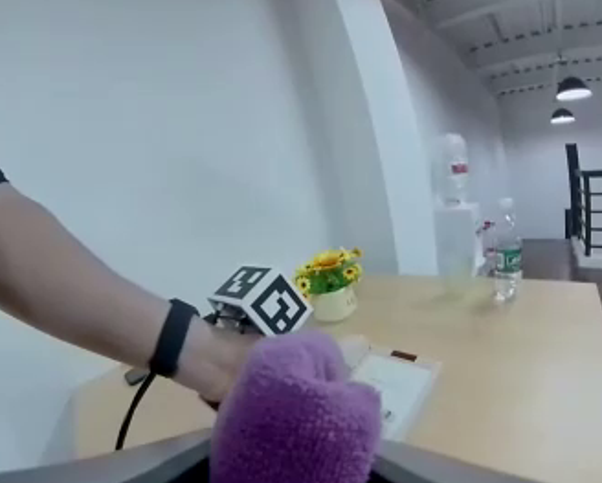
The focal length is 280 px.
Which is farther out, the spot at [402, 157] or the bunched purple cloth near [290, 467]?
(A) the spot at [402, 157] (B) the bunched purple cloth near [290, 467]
(A) the spot at [402, 157]
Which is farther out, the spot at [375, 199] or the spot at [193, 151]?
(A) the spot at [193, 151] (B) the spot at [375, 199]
(B) the spot at [375, 199]
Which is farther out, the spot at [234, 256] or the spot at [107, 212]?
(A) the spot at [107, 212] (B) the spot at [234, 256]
(B) the spot at [234, 256]
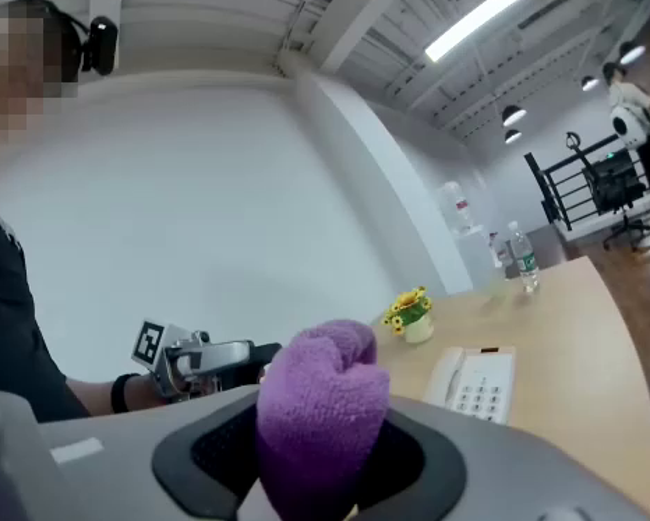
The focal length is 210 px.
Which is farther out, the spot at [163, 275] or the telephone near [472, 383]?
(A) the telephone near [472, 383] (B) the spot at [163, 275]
(B) the spot at [163, 275]
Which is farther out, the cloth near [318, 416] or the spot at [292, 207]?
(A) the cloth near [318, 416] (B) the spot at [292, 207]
(B) the spot at [292, 207]
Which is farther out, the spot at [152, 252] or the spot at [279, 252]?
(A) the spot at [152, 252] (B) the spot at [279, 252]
(B) the spot at [279, 252]
